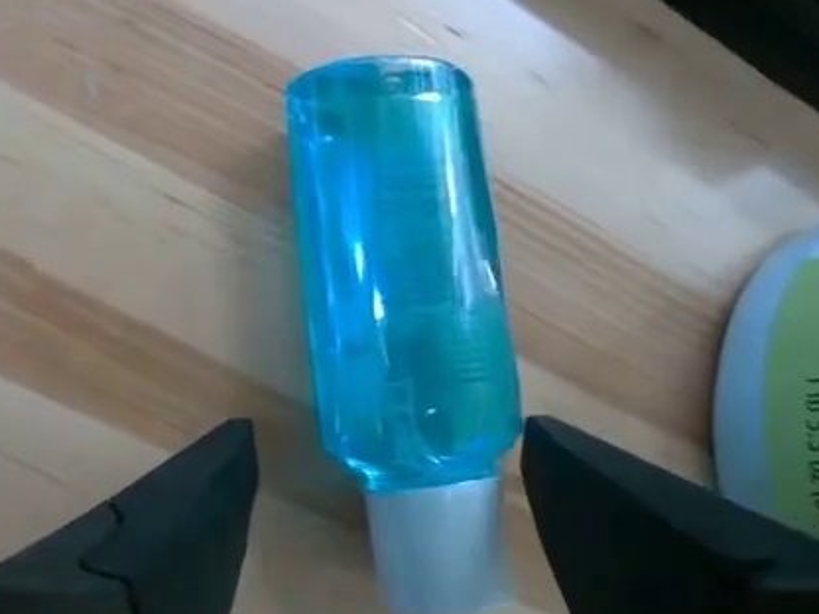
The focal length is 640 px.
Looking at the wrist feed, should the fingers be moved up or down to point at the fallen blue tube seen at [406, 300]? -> up
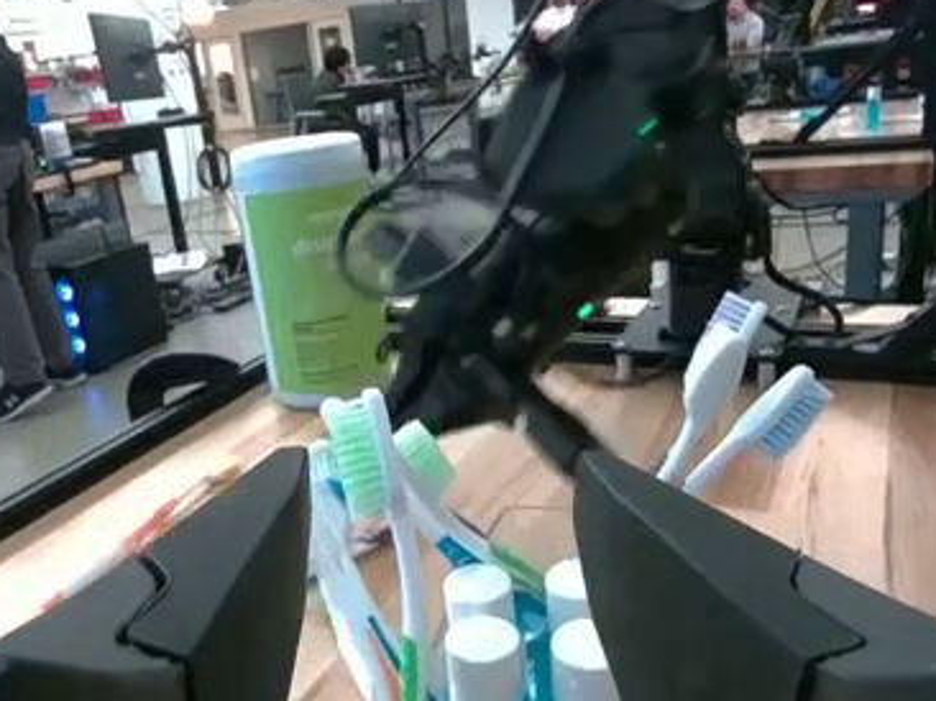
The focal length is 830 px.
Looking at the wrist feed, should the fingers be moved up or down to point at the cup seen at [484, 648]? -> down
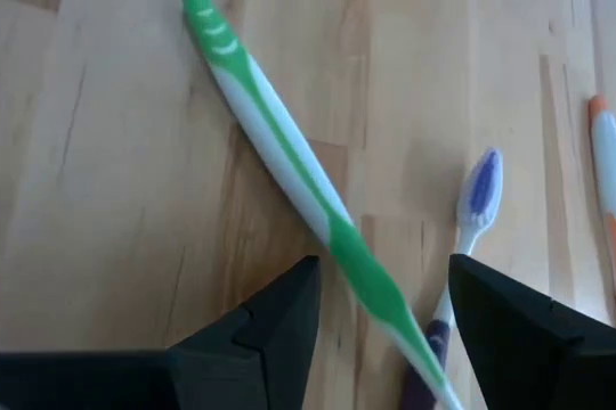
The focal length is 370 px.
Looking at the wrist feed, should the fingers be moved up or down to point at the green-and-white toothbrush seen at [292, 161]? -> up
